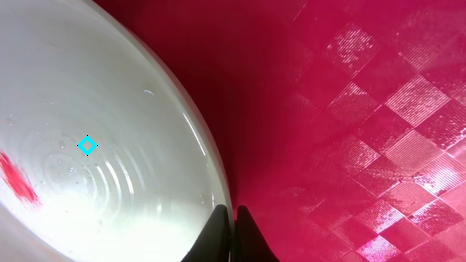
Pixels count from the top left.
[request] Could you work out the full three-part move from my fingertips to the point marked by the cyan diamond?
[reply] Left: 2.6 in, up: 0.8 in, forward: 0.9 in.
